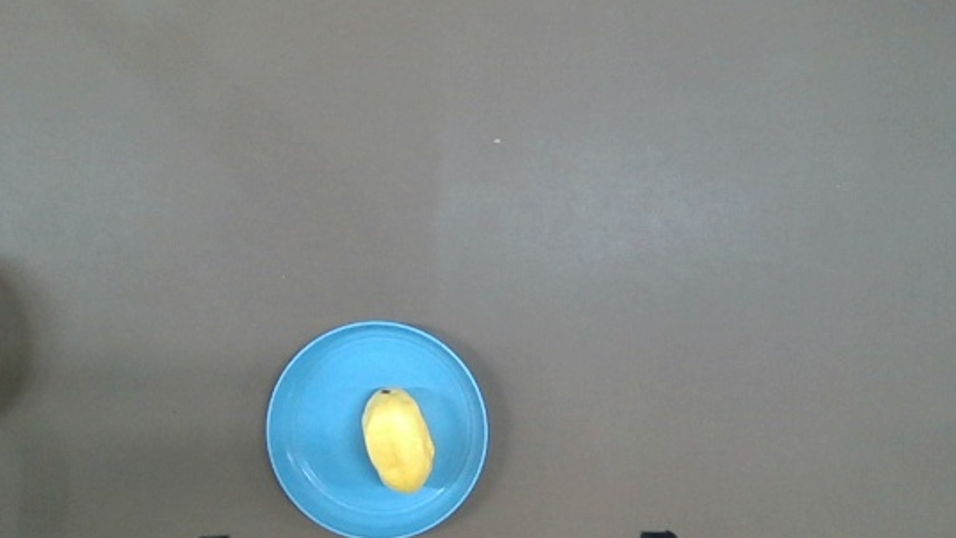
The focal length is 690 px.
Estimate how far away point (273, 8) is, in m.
0.621
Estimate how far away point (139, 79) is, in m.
0.624
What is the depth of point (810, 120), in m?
0.618
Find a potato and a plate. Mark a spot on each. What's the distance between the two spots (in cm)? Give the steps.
Potato: pixel (399, 439), depth ~ 57.1 cm
Plate: pixel (315, 435), depth ~ 62.7 cm
Gap in the image plane ~ 8.4 cm
Depth gap = 62.7 - 57.1 = 5.6 cm
Distance = sqrt(gap in the image plane**2 + depth gap**2) = sqrt(8.4**2 + 5.6**2) = 10.1 cm
